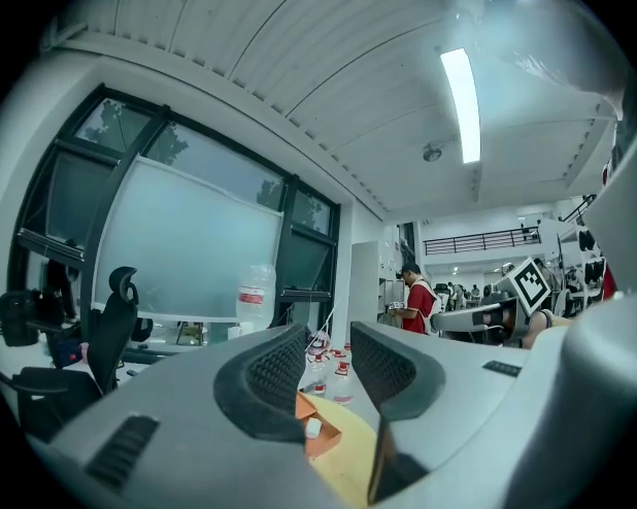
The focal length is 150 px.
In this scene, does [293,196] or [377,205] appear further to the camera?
[377,205]

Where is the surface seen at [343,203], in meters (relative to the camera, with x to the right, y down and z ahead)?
(0.420, -0.855, 2.505)

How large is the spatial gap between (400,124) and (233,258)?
2.23m

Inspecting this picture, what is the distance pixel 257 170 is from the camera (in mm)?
1621

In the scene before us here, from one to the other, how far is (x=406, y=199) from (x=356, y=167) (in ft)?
4.20

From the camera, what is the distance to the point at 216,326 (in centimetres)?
128.0

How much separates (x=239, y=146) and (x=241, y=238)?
1.02m

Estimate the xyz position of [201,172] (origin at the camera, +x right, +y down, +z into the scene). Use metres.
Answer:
(-1.119, -0.772, 1.184)

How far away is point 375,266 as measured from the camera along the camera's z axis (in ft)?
6.21

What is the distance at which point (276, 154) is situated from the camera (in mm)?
1560

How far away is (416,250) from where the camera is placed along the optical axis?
23.159 feet

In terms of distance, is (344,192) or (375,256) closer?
(375,256)

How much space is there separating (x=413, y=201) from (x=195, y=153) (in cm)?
339.2

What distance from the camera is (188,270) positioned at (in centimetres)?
109.5

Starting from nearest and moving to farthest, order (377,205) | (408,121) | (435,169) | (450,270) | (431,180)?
(408,121), (435,169), (431,180), (377,205), (450,270)

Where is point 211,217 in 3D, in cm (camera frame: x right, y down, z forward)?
(-97.7, -33.0, 125.4)

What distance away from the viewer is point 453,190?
2025 mm

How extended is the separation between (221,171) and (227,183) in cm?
14.6

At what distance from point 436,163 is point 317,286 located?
2447 millimetres

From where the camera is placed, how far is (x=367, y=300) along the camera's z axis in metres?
1.86

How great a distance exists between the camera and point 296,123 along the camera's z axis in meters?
1.43

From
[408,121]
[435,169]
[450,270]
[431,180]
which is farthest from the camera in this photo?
[450,270]

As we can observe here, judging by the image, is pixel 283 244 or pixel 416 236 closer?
pixel 283 244
